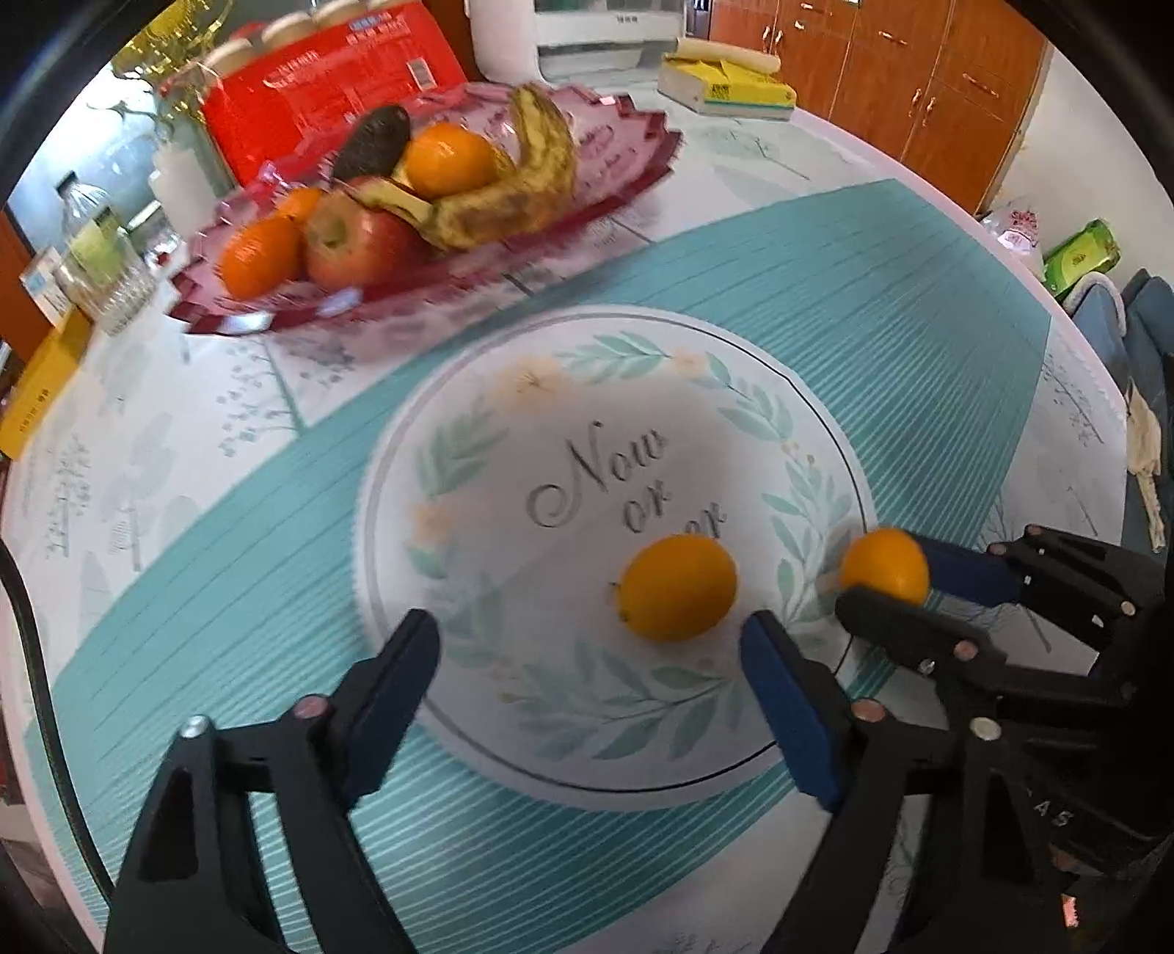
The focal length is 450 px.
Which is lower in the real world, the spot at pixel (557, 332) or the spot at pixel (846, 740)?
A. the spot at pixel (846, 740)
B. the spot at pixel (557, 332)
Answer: B.
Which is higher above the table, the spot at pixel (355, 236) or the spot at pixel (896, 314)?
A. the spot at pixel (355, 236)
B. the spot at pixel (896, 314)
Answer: A.
